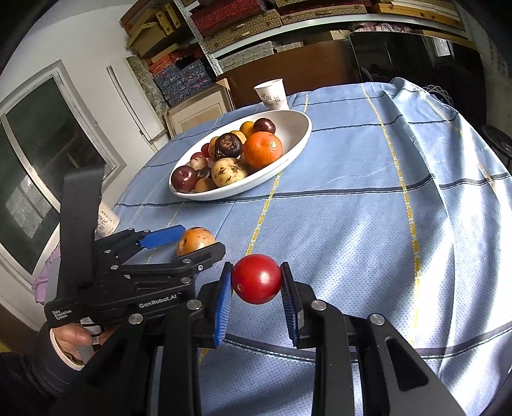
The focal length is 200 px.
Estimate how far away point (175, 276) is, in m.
0.130
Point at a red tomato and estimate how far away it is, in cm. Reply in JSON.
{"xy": [256, 279], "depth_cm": 10.2}
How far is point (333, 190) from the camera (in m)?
0.206
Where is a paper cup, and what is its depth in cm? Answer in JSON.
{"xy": [271, 91], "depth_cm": 38.8}
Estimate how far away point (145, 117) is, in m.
1.292
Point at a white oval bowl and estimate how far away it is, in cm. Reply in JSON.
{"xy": [292, 124], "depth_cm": 32.0}
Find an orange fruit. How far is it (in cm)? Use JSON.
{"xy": [262, 148], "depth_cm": 21.2}
